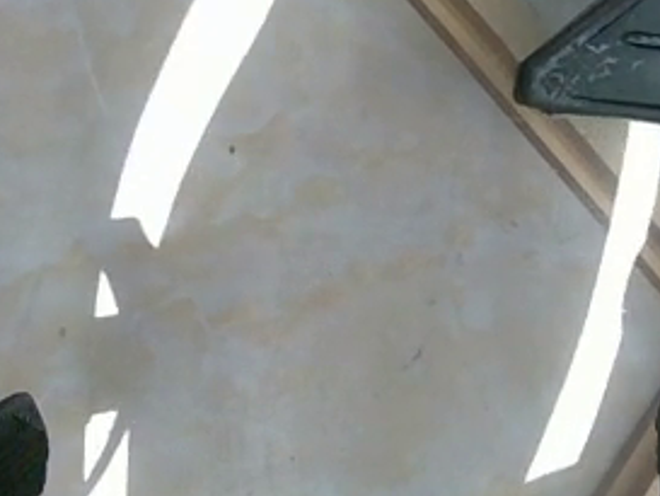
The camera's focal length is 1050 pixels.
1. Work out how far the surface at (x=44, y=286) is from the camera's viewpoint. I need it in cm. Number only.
31.2
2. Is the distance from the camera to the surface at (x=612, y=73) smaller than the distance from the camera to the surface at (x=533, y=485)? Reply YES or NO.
YES
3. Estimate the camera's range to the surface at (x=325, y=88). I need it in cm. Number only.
36.2
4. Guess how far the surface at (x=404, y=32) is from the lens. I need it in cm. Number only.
37.9
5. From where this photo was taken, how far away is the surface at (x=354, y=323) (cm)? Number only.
35.5
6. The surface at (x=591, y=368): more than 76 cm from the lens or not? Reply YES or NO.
NO
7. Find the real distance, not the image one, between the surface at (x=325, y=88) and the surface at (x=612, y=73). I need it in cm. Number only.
9.7
